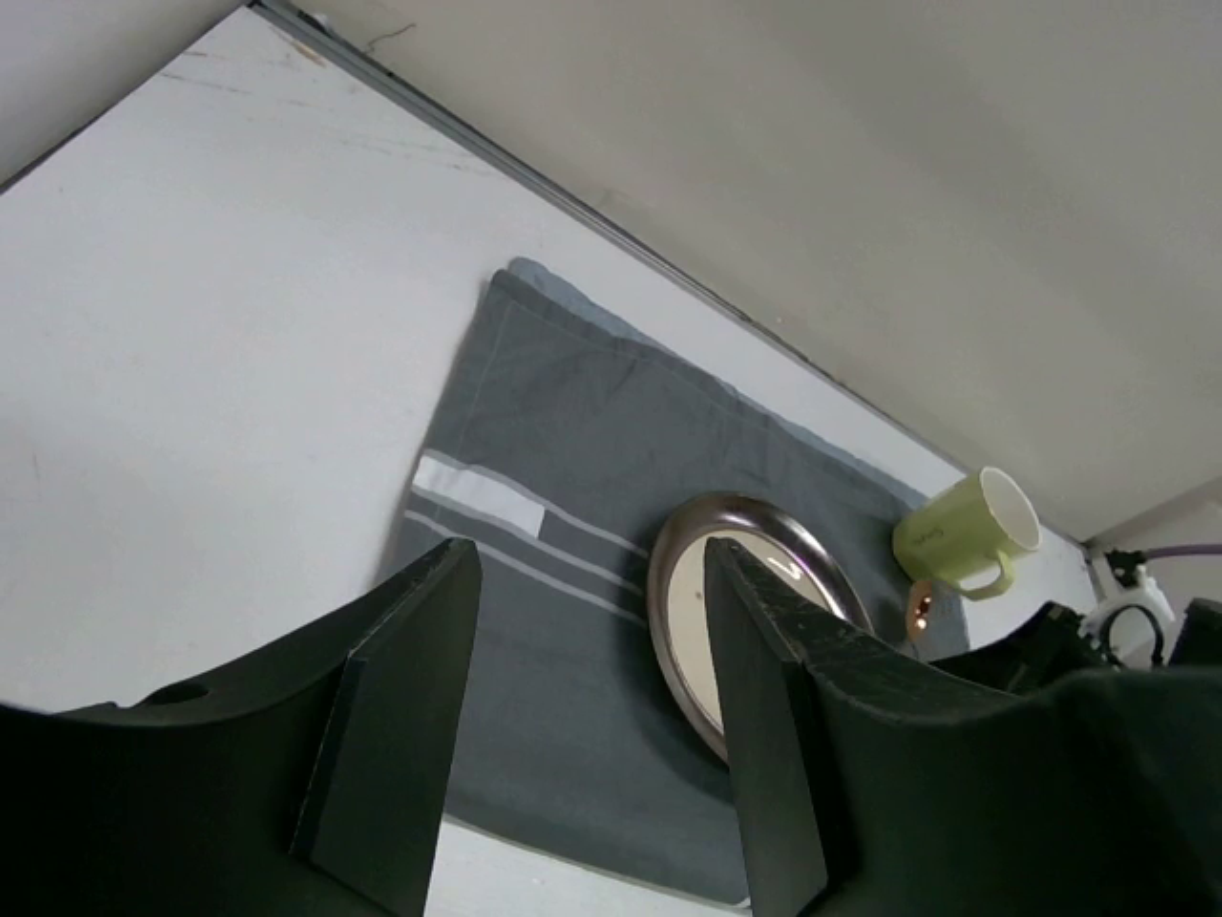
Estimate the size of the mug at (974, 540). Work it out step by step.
True span ≈ 12.1 cm
Edge pixels: (918, 580), (1029, 503)
Span in the image = √((1029 - 918)² + (580 - 503)²) = 135 px
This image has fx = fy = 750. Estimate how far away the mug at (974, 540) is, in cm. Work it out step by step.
Distance from the camera = focal length × true span / span in the image = 750 × 12.1 / 135 = 67.2 cm
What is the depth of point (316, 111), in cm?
57.8
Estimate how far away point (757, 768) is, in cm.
9.8
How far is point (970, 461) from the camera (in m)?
0.928
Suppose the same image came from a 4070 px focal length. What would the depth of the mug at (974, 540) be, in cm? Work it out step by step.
Distance from the camera = focal length × true span / span in the image = 4070 × 12.1 / 135 = 364.8 cm
